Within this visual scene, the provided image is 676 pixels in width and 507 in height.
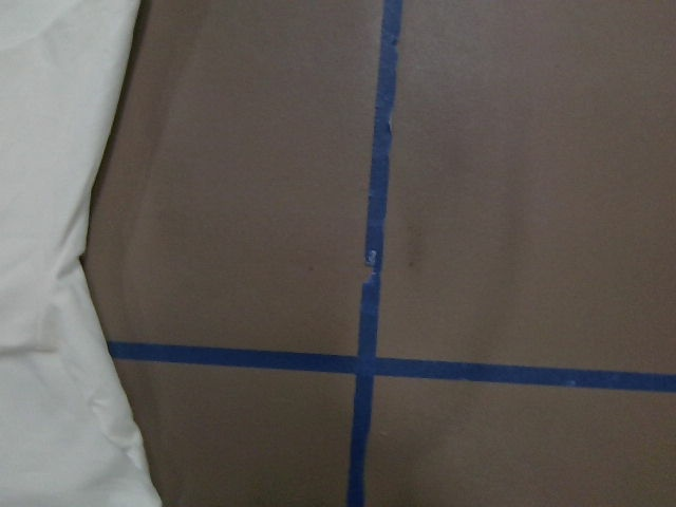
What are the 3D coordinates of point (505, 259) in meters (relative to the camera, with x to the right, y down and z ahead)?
(0.090, 0.004, 0.264)

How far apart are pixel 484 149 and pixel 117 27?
0.21 metres

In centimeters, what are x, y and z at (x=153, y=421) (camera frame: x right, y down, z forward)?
(-10.4, 9.5, 27.2)

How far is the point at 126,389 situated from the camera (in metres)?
0.27

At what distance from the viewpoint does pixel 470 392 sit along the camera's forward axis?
0.876ft

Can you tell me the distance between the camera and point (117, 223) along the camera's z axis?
27.1 cm

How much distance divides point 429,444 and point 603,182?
0.559 feet

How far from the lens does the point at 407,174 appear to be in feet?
0.87

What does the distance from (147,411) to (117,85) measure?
0.592 ft

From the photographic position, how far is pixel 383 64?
26.3 centimetres

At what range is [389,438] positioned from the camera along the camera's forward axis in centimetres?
26.9

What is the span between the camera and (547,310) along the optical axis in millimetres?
264

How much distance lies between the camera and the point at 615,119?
26.0cm

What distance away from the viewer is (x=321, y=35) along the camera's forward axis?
26.3cm

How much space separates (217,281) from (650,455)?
256mm

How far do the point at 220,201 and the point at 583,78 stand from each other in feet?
0.68

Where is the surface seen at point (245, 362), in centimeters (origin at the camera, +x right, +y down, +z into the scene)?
(-5.2, 6.1, 27.0)

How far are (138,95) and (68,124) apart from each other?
42 millimetres
